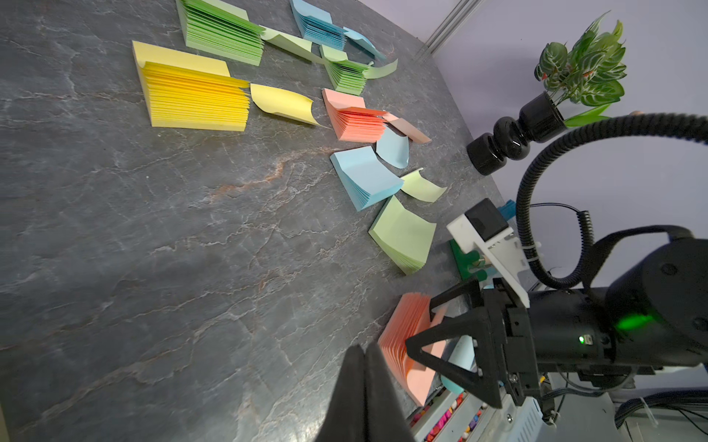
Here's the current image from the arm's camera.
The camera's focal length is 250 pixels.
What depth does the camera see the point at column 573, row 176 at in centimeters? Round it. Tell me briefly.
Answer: Somewhere near 58 centimetres.
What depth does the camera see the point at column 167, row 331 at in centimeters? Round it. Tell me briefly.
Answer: Somewhere near 17 centimetres.
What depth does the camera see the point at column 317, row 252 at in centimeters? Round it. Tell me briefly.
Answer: Somewhere near 26 centimetres.
